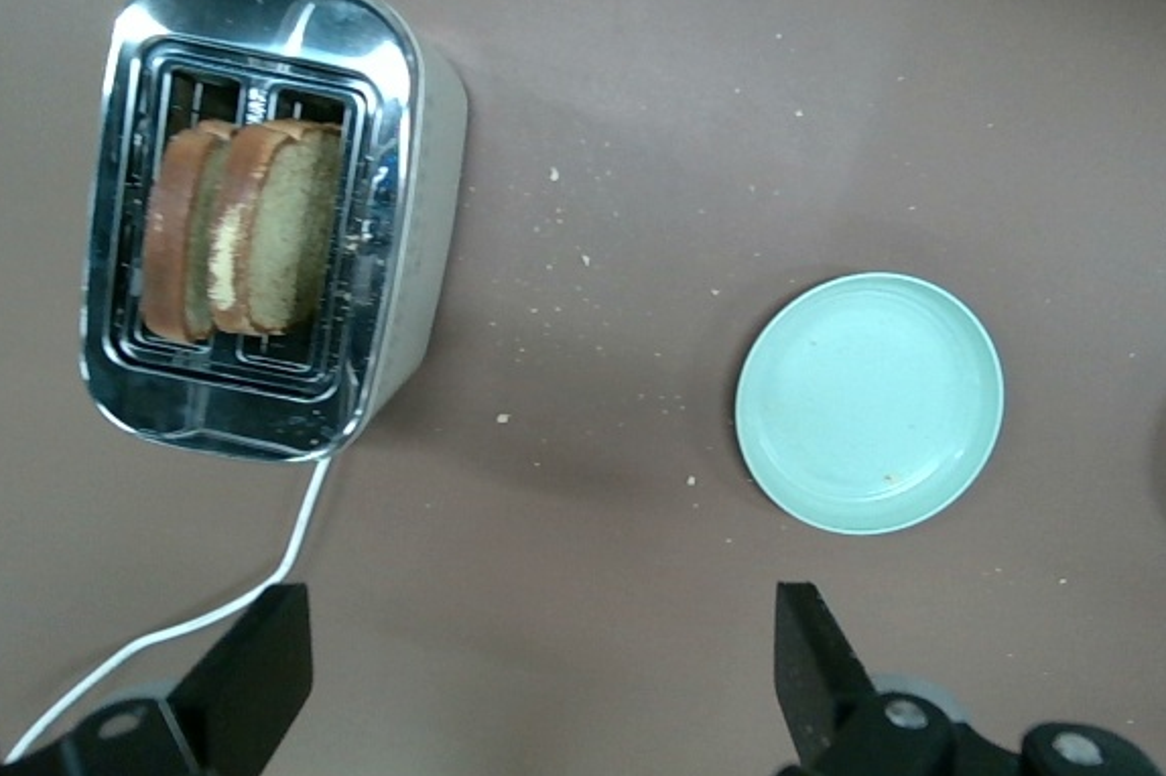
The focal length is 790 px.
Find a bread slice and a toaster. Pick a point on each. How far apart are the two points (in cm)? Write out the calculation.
Bread slice: pixel (271, 230), depth: about 36.4 cm
Toaster: pixel (256, 39), depth: about 37.5 cm
Gap across the image: about 9.3 cm
Depth gap = 37.5 - 36.4 = 1.1 cm
Straight-line distance = sqrt(gap across the image^2 + depth gap^2) = sqrt(9.3^2 + 1.1^2) = 9.4 cm
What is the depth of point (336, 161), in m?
0.413
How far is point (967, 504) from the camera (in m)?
0.610
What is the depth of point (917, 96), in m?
0.566
